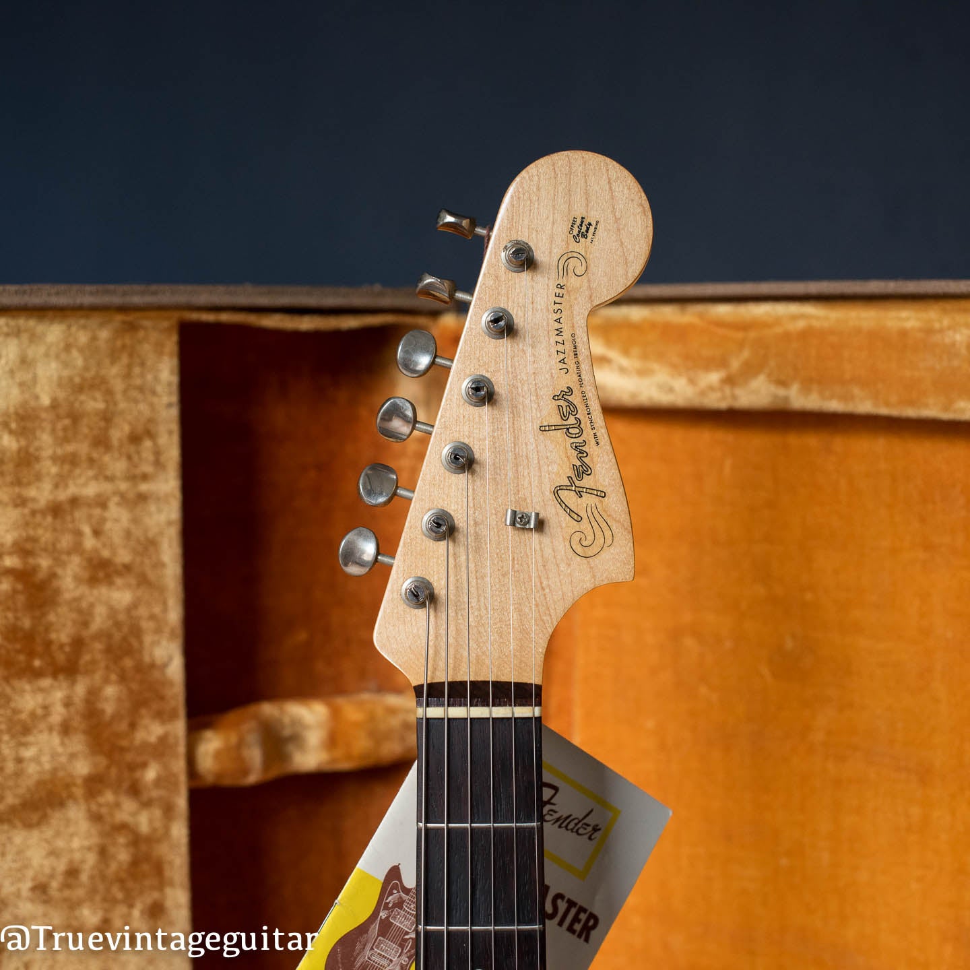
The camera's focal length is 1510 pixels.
Q: How far would I have to move to get from the fret wire seen at (x=483, y=928) to the fender spaghetti logo decal seen at (x=574, y=424) in a straight line? Reply in plain English.
A: Straight-line distance, the fret wire seen at (x=483, y=928) to the fender spaghetti logo decal seen at (x=574, y=424): 17.2 cm.
Q: How far back from the lens is the fret seen at (x=478, y=824)? Answer in a sentence.
A: The depth of the fret seen at (x=478, y=824) is 51.3 cm.
Q: How far into the scene is the fret wire seen at (x=483, y=928), counting from the camera? Answer in a sentence.
A: The camera's distance to the fret wire seen at (x=483, y=928) comes out to 50.8 cm.
Q: Along the viewing direction, how far away is the spot at (x=294, y=590)? Answer in a sentence.
A: The photo places the spot at (x=294, y=590) at a depth of 67.4 cm.
Q: How far is the fender spaghetti logo decal seen at (x=574, y=424) from where the picture was taken? Answer in a sentence.
A: The scene depth at the fender spaghetti logo decal seen at (x=574, y=424) is 50.7 cm.
Q: Checking: how far is the guitar headstock seen at (x=515, y=434) from my camera right now? Answer in a sentence.
A: The camera is separated from the guitar headstock seen at (x=515, y=434) by 50.8 cm.
Q: How far into the scene is the spot at (x=263, y=688), counting from the camera? Answer in a sentence.
A: The photo places the spot at (x=263, y=688) at a depth of 66.9 cm.
Q: How far does the camera sit from the spot at (x=236, y=391)? Answer in a sentence.
A: Measured from the camera, the spot at (x=236, y=391) is 64.9 cm away.
